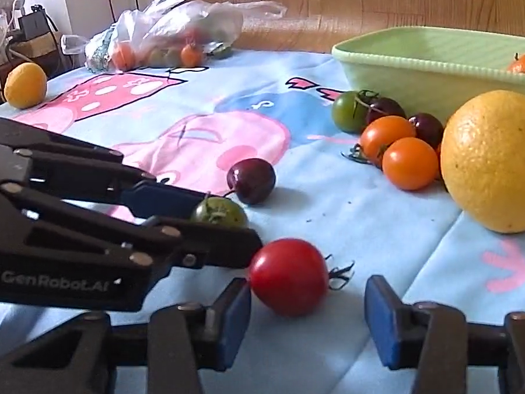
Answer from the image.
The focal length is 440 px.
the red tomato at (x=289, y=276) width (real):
2.8 cm
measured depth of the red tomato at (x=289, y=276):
14.1 cm
